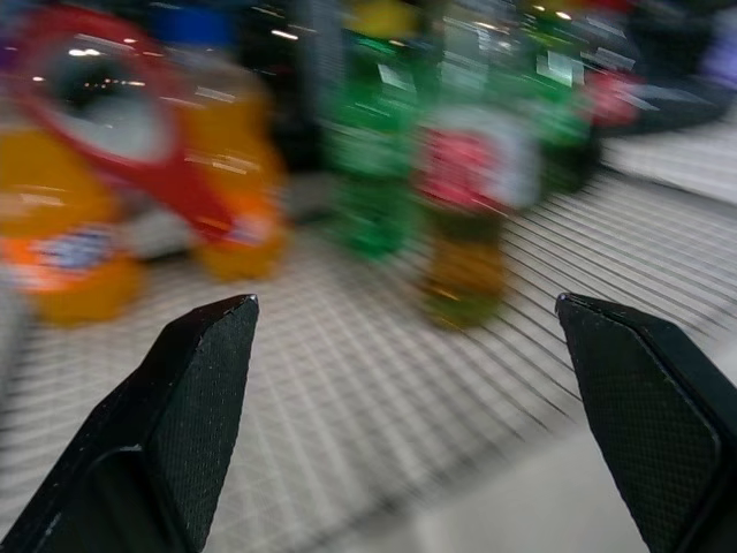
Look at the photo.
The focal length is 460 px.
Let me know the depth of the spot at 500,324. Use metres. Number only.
0.242
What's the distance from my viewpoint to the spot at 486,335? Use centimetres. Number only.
23.5
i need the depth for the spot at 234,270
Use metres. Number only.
0.293
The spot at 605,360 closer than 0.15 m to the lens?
yes
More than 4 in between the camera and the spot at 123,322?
yes
